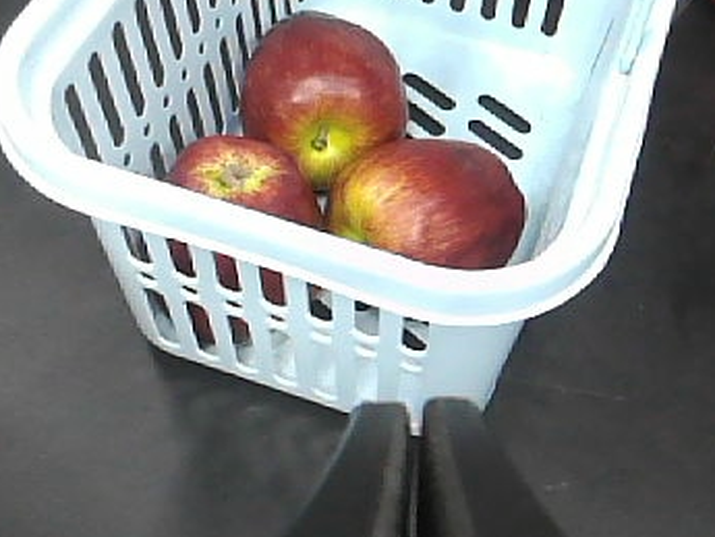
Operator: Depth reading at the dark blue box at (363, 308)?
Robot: I can't spot any dark blue box.
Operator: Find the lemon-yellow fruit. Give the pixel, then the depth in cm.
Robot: I can't see the lemon-yellow fruit here.
Operator: Where in the image can you see the basket?
Robot: (579, 264)
